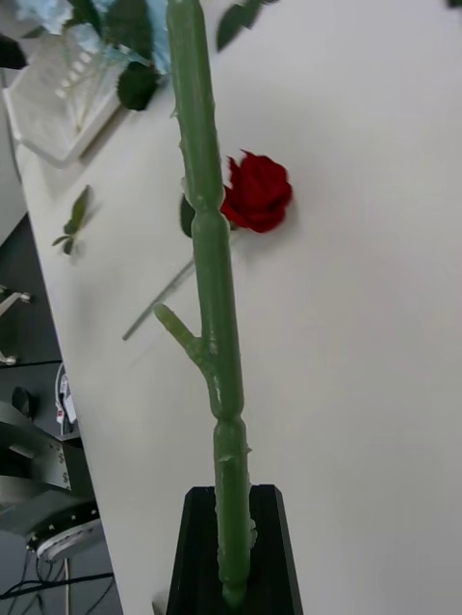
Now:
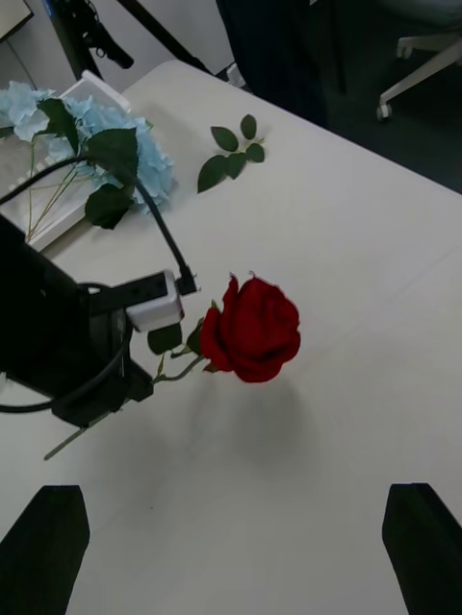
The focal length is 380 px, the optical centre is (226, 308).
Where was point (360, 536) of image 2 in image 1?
[351, 316]
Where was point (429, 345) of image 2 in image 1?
[428, 146]
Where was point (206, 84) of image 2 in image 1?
out of view
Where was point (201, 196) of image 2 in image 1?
[220, 56]
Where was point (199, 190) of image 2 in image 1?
[218, 49]
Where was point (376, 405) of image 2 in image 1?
[373, 211]
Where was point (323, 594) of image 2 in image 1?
[319, 360]
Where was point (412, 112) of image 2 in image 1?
out of view
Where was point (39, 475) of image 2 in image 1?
[110, 315]
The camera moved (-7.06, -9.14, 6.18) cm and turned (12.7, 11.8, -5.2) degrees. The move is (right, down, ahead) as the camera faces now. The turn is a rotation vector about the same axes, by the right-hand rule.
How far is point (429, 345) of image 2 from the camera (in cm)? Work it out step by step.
In image 1: (428, 146)
Lens distortion: small
Corrected for the turn = (428, 146) rotated by (-12.7, -11.8, 5.2) degrees = (336, 260)
Disparity in x = 336 - 429 = -93 px
Pixels from centre = 336 - 226 = 110 px
Depth = (focal length * move right - pixels from centre * move ahead) / disparity = (380 * (-7.06) - 110 * 6.18) / (-93) = (-2682.8 - 679.8) / (-93) = -3362.6 / (-93) = 36.2 cm
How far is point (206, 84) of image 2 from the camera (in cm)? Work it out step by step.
In image 1: out of view, so can't triangulate
Estimated depth ≈ 80.7 cm
